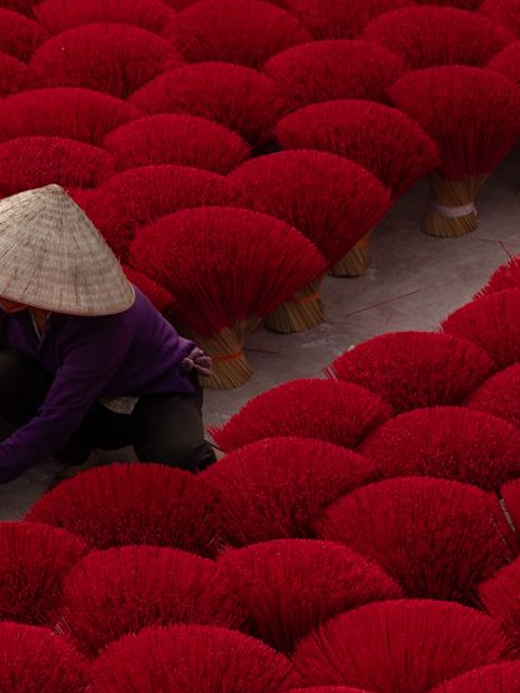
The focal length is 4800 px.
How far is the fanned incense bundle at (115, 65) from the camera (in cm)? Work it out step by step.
Edge pixels: (44, 42), (181, 65)
Actual span ≈ 27.8 cm
Apparent span = √((181 - 44)² + (65 - 42)²) = 139 px
Distance = focal length · actual span / apparent span = 4800 · 27.8 / 139 = 960.0 cm
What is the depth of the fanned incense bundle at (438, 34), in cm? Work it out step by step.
Edge pixels: (361, 37), (515, 37)
Actual span ≈ 31.2 cm
Apparent span = 515 - 361 = 154 px
Distance = focal length · actual span / apparent span = 4800 · 31.2 / 154 = 972.5 cm
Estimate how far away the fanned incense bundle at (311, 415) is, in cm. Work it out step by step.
Edge pixels: (208, 429), (382, 424)
Actual span ≈ 31.5 cm
Apparent span = √((382 - 208)² + (429 - 424)²) = 174 px
Distance = focal length · actual span / apparent span = 4800 · 31.5 / 174 = 869.0 cm
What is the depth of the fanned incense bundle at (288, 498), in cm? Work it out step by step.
Edge pixels: (220, 526), (375, 464)
Actual span ≈ 29.6 cm
Apparent span = √((375 - 220)² + (526 - 464)²) = 167 px
Distance = focal length · actual span / apparent span = 4800 · 29.6 / 167 = 850.8 cm
